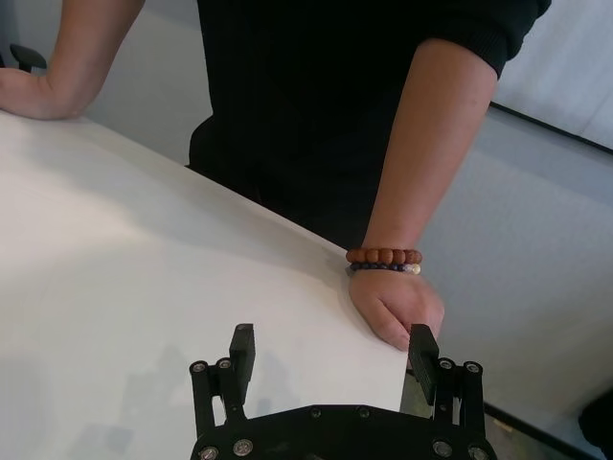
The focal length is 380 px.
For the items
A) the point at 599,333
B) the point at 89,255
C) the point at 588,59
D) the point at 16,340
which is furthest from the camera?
the point at 599,333

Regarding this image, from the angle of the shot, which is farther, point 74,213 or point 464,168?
point 464,168

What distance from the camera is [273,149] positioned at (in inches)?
20.35

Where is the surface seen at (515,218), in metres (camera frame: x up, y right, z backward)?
(0.049, 0.615, -1.114)

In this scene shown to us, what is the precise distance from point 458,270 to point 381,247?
93.6 cm

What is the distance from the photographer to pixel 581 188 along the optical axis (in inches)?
40.58

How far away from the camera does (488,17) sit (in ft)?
1.095

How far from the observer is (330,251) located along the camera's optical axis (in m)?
0.477

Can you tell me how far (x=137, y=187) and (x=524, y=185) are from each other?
105.1cm

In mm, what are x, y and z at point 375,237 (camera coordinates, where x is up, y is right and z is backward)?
(-3, 69, -386)

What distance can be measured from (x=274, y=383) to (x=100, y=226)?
8.63 inches

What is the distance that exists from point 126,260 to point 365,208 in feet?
1.153

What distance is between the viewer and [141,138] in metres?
1.617

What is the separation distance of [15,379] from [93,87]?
0.424 meters

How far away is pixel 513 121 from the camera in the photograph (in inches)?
41.08

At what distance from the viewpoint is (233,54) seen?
465mm

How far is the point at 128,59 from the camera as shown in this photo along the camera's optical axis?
1.488 meters

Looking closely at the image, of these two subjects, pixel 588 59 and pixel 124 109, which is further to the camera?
pixel 124 109

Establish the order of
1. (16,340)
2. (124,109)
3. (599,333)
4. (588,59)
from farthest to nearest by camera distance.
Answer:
1. (124,109)
2. (599,333)
3. (588,59)
4. (16,340)

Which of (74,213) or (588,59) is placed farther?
(588,59)

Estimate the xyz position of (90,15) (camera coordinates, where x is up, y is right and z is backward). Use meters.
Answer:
(0.272, -0.272, -0.466)

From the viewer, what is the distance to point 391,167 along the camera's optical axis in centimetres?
37.8

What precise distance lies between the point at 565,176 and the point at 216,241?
1.042 meters
